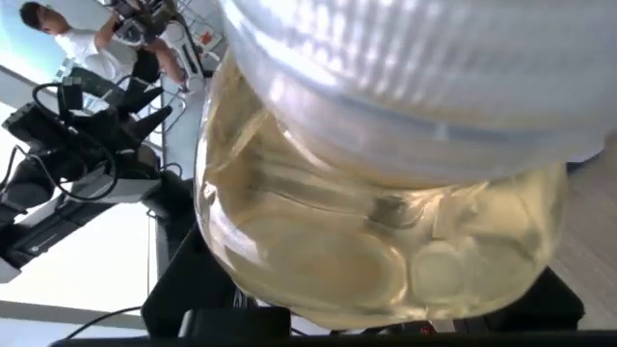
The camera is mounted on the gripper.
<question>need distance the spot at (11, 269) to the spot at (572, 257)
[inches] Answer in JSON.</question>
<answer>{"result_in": 35.4}</answer>
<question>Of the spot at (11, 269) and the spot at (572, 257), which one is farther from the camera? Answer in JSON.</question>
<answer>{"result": "spot at (11, 269)"}</answer>
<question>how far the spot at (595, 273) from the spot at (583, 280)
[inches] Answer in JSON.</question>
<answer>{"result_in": 0.4}</answer>
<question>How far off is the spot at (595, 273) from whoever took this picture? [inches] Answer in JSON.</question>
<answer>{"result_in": 10.9}</answer>
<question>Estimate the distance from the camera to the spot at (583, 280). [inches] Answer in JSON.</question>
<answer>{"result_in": 11.0}</answer>
